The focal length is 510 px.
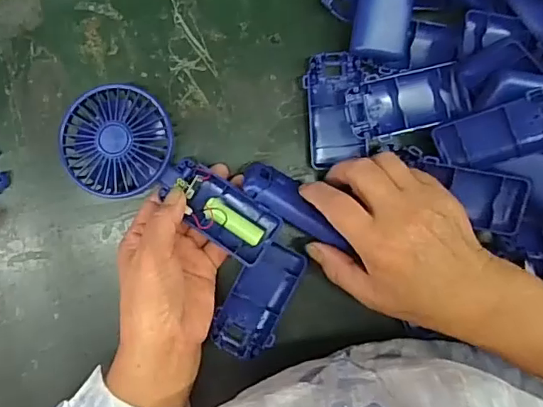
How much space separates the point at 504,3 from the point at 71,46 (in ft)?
1.157

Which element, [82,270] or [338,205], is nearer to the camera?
[338,205]

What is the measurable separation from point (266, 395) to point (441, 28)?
1.018 ft

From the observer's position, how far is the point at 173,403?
367 millimetres

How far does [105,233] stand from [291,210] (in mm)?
157

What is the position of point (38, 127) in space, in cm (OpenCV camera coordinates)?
(-19.7, -6.3, 40.4)

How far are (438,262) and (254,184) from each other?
133 mm

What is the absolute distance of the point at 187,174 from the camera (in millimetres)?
397

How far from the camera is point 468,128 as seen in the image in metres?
0.406

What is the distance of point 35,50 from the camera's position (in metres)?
0.400

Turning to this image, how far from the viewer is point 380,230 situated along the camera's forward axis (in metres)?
0.361

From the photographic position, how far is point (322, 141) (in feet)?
1.401

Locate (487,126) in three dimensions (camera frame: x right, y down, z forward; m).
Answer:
(0.156, -0.059, 0.406)

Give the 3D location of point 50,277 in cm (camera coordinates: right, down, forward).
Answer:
(-18.6, 6.2, 41.4)

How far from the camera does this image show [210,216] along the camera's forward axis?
1.299 feet

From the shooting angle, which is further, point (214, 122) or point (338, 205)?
point (214, 122)

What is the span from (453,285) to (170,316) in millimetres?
186

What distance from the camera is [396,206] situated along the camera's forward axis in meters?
0.367

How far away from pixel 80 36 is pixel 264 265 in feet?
0.804

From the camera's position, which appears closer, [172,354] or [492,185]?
[172,354]

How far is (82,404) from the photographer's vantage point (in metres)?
0.369
